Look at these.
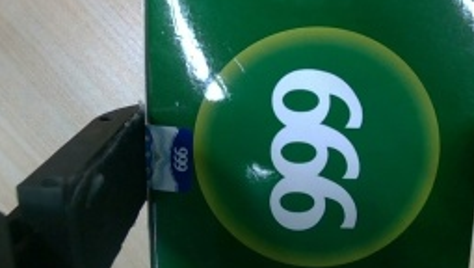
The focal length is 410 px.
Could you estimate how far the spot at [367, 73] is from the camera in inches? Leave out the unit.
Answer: 3.0
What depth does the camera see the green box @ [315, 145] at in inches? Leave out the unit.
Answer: 3.2
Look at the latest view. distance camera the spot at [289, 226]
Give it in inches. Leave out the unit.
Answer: 3.3
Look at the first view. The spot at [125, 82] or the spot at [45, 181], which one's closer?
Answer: spot at [45, 181]
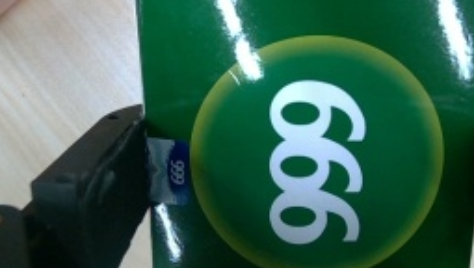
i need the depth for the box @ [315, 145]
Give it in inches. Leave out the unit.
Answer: 3.3
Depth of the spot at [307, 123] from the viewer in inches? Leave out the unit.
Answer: 3.2
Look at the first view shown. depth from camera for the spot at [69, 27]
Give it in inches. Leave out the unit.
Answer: 6.6
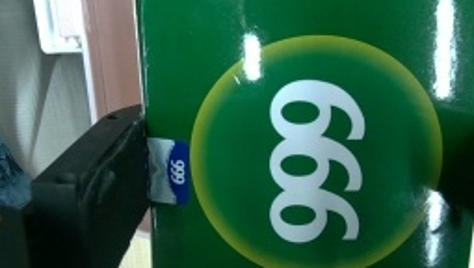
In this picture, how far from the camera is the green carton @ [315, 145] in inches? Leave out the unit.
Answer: 3.3
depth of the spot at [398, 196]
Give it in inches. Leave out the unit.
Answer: 3.3
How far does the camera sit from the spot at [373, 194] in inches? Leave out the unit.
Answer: 3.3
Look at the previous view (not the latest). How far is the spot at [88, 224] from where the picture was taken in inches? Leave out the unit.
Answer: 2.7
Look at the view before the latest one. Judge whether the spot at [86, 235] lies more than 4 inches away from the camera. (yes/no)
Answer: No.
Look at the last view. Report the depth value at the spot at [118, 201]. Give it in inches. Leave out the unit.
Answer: 3.1
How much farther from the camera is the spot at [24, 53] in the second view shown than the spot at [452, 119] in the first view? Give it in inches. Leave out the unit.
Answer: 5.0
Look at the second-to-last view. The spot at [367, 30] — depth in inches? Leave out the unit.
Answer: 3.0
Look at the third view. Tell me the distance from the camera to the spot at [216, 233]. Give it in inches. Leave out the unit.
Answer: 3.6
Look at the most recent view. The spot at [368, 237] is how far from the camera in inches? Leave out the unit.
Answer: 3.5
